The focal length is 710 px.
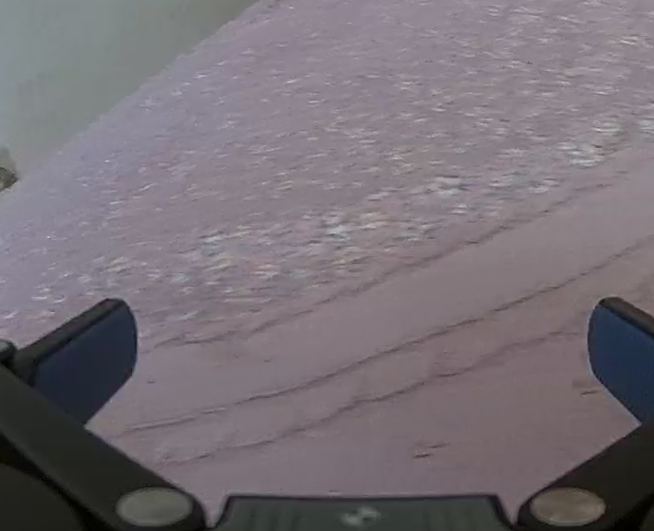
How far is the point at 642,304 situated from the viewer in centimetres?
22.0

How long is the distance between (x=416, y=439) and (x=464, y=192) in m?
0.138

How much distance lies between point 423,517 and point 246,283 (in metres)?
0.284

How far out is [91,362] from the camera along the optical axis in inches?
4.63

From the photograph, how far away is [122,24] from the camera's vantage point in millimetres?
1962

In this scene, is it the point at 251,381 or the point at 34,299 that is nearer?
the point at 251,381

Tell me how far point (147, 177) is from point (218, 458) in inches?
12.41

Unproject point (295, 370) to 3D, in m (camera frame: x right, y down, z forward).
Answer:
(-0.012, 0.041, 0.274)

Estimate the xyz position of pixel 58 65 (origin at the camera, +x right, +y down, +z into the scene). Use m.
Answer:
(-0.751, -0.528, 1.808)

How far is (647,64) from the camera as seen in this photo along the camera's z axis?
0.342m

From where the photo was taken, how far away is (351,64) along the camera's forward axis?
53.6 cm

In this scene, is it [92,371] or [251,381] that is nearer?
[92,371]

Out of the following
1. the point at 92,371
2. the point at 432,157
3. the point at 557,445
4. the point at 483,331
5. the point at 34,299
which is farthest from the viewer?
the point at 34,299

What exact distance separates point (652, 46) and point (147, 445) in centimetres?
33.1

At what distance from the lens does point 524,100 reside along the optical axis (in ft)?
1.212

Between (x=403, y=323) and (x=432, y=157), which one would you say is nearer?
(x=403, y=323)

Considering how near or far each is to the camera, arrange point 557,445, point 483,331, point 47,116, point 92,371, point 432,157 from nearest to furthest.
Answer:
point 92,371
point 557,445
point 483,331
point 432,157
point 47,116

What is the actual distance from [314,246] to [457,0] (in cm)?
32.7

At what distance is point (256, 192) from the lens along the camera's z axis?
1.362 feet

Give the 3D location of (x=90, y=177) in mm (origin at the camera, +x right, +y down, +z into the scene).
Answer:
(-201, -70, 577)

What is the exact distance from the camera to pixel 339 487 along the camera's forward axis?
0.720ft

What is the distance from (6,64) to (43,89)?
5.16 inches

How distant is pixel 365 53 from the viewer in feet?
1.766
